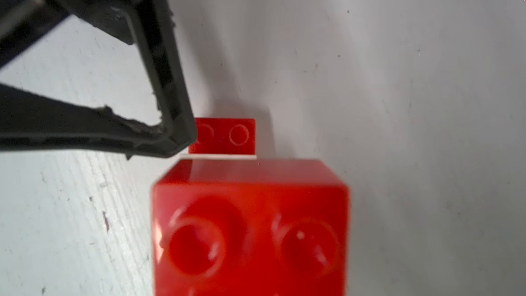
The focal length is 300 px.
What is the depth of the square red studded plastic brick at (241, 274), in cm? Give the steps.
True span ≈ 3.6 cm
Endpoints: (155, 274), (345, 274)
Span in pixels = 345 - 155 = 190 px
Depth = focal length * true span / span in pixels = 300 * 3.6 / 190 = 5.7 cm
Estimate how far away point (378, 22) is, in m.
0.162
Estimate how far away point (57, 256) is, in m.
0.157
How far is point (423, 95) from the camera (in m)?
0.161
